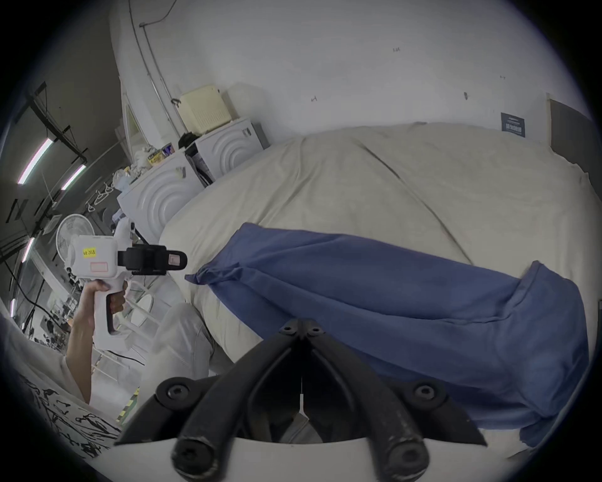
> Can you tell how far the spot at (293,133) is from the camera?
51.5 inches
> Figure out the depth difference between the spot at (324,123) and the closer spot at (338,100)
7.1 inches
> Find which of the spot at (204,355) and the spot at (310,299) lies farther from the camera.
The spot at (204,355)
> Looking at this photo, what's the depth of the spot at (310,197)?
15.7 inches
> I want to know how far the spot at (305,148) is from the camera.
31.1 inches
